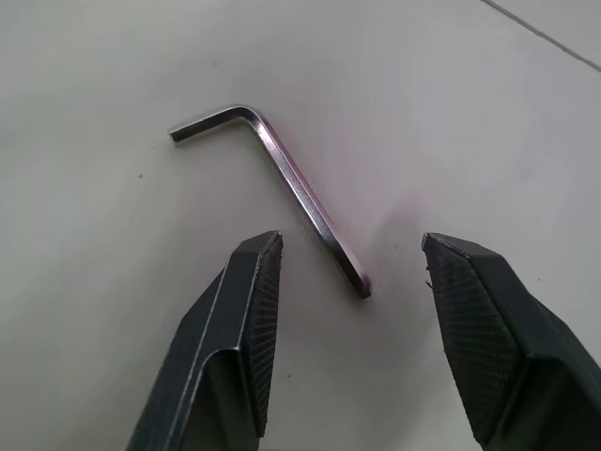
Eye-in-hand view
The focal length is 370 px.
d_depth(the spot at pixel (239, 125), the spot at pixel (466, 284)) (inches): 1.7
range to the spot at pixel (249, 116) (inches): 4.6
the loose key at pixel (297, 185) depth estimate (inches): 4.3
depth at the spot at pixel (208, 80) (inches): 4.7
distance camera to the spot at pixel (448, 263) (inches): 3.3
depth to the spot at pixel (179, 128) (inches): 4.5
